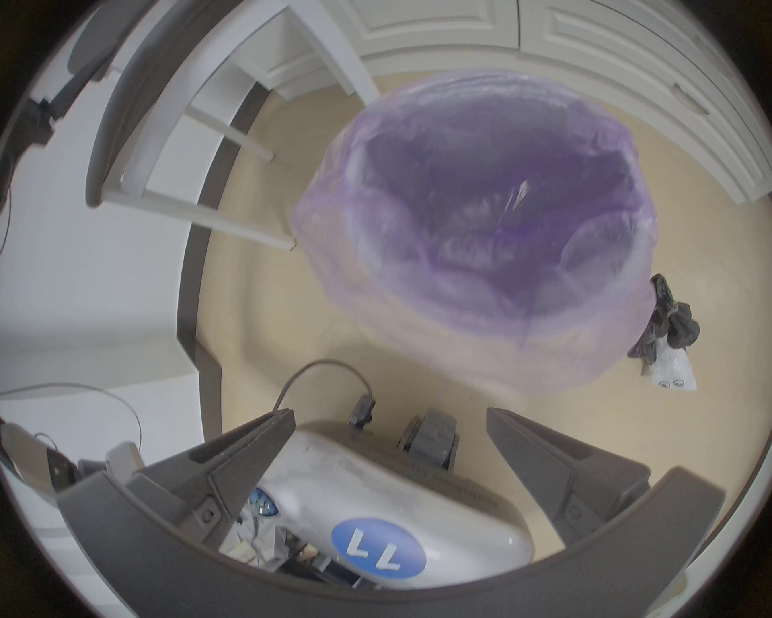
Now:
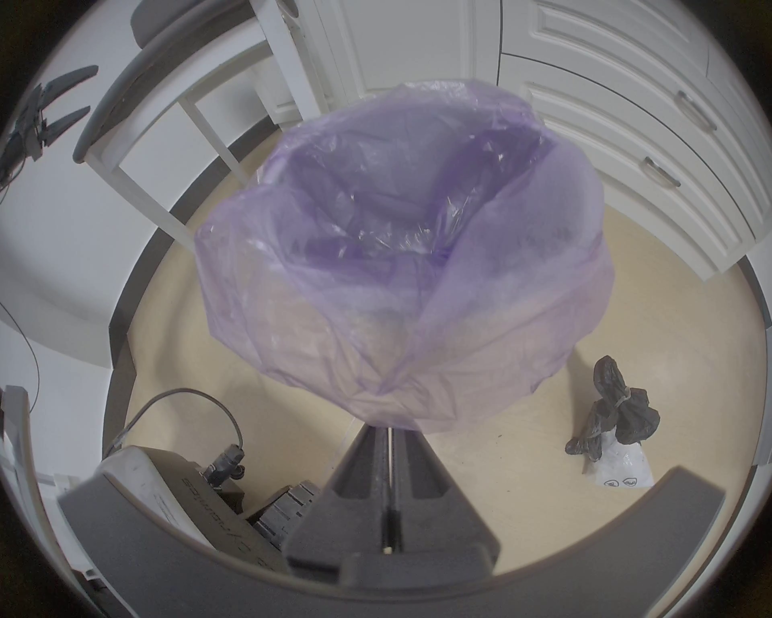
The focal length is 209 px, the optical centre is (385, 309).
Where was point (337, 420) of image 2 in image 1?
[443, 351]
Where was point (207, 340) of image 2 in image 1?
[292, 313]
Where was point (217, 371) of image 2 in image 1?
[312, 338]
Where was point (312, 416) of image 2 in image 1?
[418, 352]
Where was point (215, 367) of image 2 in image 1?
[309, 334]
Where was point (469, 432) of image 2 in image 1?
[553, 343]
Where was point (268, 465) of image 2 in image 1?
[384, 404]
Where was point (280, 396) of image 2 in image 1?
[384, 343]
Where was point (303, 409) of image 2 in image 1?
[409, 349]
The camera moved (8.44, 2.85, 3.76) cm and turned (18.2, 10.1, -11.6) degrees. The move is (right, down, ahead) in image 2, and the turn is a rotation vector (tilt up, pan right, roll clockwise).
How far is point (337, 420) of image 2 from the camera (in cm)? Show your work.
Same point in image 1: (443, 351)
Lens distortion: too large to triangulate
Depth by eye ~ 28.7 cm
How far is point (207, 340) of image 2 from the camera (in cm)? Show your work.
Same point in image 1: (292, 313)
Lens distortion: too large to triangulate
Depth by eye ~ 38.5 cm
